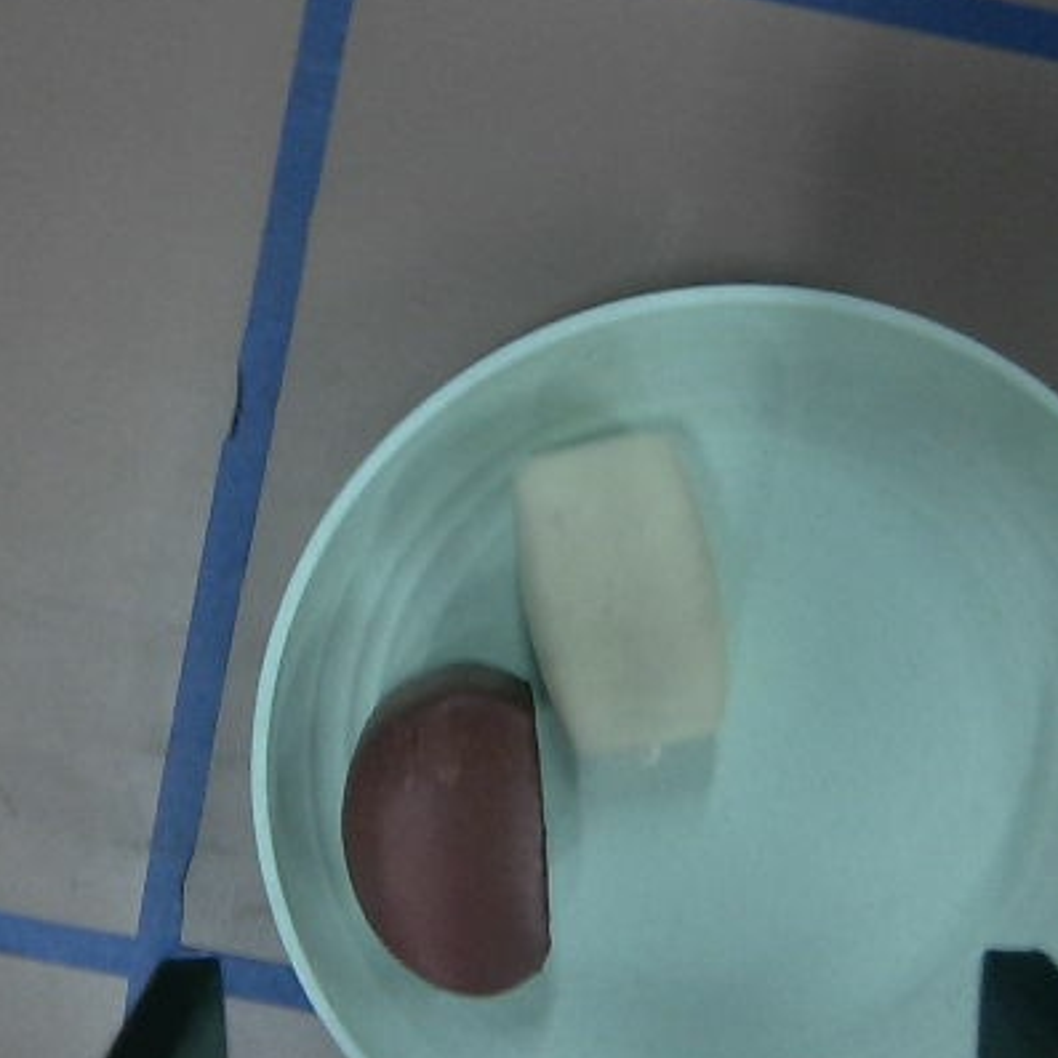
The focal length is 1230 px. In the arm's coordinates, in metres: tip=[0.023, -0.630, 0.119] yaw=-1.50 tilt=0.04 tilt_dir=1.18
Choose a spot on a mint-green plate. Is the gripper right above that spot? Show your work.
Mint-green plate: pixel (915, 776)
Where the gripper would land: (570, 752)
Gap right in the image: about 0.077 m
Gap up in the image: about -0.005 m
Image right, in the arm's axes = (cos(yaw), sin(yaw)) = (cos(-1.50), sin(-1.50)) = (0.071, -0.997)
Image up, in the arm's axes = (-sin(yaw), cos(yaw)) = (0.997, 0.071)
Move = gap right * image right + gap up * image up = 0.077 * (0.071, -0.997) + (-0.005) * (0.997, 0.071) = (0.000, -0.077) m
Goal = tip + move = (0.023, -0.630) + (0.000, -0.077) = (0.023, -0.707) m
Length of the move = sqrt(0.000^2 + (-0.077)^2) = 0.077 m
Lined up (within 0.02 m)? 0.077 >= 0.02, so no
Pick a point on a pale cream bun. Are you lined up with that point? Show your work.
Pale cream bun: pixel (627, 590)
Where the gripper would land: (570, 752)
Gap right in the image: about 0.013 m
Gap up in the image: about 0.037 m
Image right, in the arm's axes = (cos(yaw), sin(yaw)) = (cos(-1.50), sin(-1.50)) = (0.071, -0.997)
Image up, in the arm's axes = (-sin(yaw), cos(yaw)) = (0.997, 0.071)
Move = gap right * image right + gap up * image up = 0.013 * (0.071, -0.997) + 0.037 * (0.997, 0.071) = (0.038, -0.010) m
Goal = tip + move = (0.023, -0.630) + (0.038, -0.010) = (0.061, -0.640) m
Length of the move = sqrt(0.038^2 + (-0.010)^2) = 0.039 m
Lined up (within 0.02 m)? 0.039 >= 0.02, so no
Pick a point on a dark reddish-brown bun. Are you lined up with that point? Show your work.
Dark reddish-brown bun: pixel (451, 832)
Where the gripper would land: (570, 752)
Gap right in the image: about -0.023 m
Gap up in the image: about -0.005 m
Image right, in the arm's axes = (cos(yaw), sin(yaw)) = (cos(-1.50), sin(-1.50)) = (0.071, -0.997)
Image up, in the arm's axes = (-sin(yaw), cos(yaw)) = (0.997, 0.071)
Move = gap right * image right + gap up * image up = -0.023 * (0.071, -0.997) + (-0.005) * (0.997, 0.071) = (-0.007, 0.023) m
Goal = tip + move = (0.023, -0.630) + (-0.007, 0.023) = (0.016, -0.607) m
Length of the move = sqrt((-0.007)^2 + 0.023^2) = 0.024 m
Lined up (within 0.02 m)? 0.024 >= 0.02, so no
